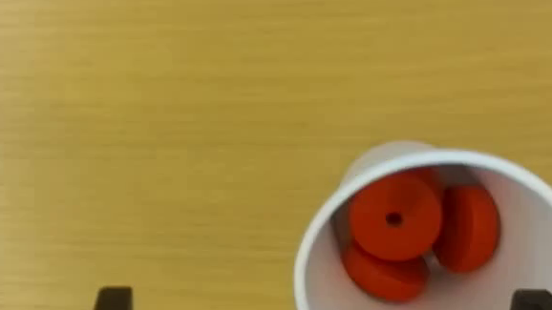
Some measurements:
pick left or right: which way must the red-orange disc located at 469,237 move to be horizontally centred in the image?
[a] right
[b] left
b
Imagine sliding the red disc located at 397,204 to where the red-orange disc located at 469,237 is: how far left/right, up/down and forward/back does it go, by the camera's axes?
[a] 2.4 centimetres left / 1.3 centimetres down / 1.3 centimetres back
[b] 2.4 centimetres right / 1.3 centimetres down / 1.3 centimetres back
b
